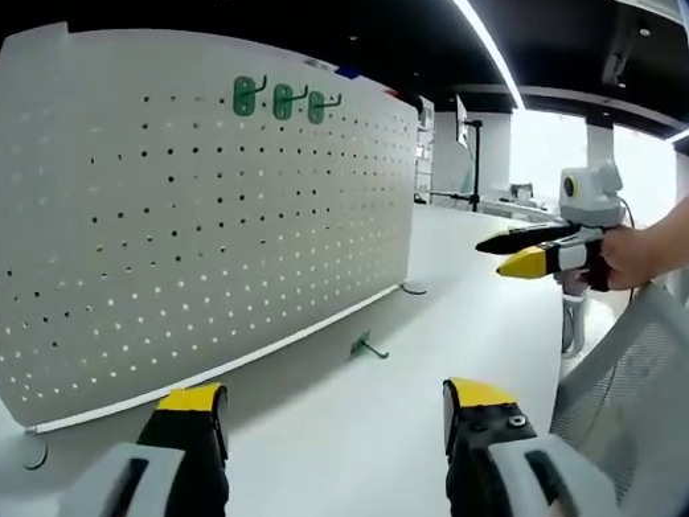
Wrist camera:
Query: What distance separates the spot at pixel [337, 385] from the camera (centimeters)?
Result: 30.6 centimeters
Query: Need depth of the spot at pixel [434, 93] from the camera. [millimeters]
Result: 4433 millimeters
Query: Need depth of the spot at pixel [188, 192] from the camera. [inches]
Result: 9.1 inches
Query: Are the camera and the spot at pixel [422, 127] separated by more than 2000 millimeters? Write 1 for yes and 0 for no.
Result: 1
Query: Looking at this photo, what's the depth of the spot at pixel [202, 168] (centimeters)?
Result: 23.6 centimeters
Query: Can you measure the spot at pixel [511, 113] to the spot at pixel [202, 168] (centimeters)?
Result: 612.9 centimeters
